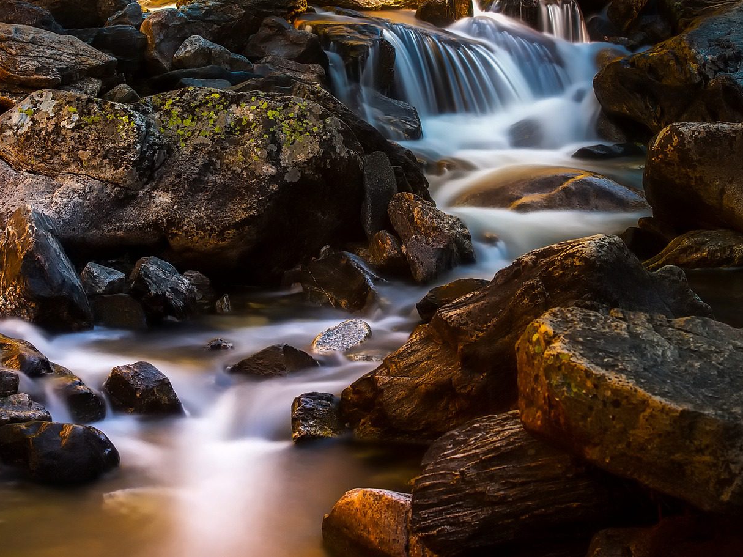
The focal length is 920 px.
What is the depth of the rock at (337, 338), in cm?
571.9
